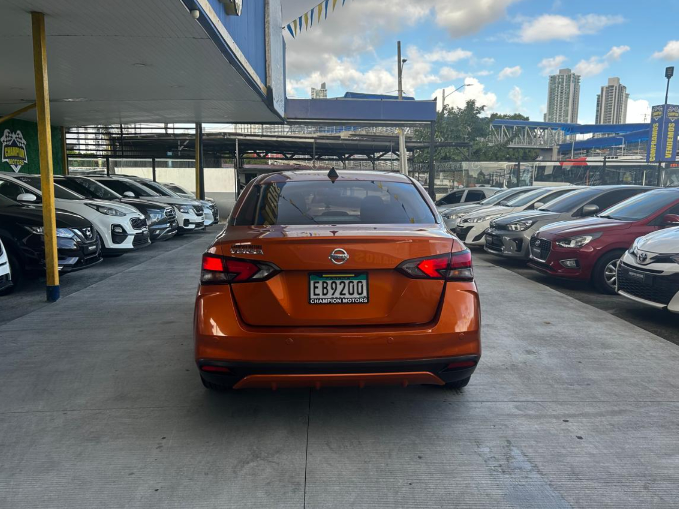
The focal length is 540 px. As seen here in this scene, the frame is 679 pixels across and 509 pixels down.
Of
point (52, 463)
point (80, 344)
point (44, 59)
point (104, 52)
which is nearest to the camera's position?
point (52, 463)

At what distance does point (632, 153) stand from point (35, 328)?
175 feet

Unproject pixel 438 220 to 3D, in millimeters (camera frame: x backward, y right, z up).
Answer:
(-3677, 669, 234)

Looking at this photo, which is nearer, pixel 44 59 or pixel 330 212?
pixel 330 212

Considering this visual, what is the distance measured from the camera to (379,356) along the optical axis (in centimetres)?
297

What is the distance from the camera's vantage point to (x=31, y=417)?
11.3 feet

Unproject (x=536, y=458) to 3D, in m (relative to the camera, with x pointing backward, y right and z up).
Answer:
(-2.95, 1.08, -1.11)

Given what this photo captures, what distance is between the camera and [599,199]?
31.2 feet

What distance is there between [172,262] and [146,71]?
349 cm

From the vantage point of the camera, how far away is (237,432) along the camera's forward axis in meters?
3.24

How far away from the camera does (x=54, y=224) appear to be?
266 inches

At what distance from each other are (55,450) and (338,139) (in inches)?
996

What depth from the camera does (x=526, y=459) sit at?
9.66 feet

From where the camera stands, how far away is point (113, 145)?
78.8 ft

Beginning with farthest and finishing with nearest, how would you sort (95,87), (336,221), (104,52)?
1. (95,87)
2. (104,52)
3. (336,221)

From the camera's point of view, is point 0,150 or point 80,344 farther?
point 0,150

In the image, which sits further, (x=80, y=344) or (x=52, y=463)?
(x=80, y=344)

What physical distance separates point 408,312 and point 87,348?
127 inches

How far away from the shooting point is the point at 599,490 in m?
2.65

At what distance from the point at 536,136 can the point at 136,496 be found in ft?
167

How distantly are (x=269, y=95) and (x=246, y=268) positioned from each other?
1161 cm

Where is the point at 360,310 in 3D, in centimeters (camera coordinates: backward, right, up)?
(-300, 12, -31)

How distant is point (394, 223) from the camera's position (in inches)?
138
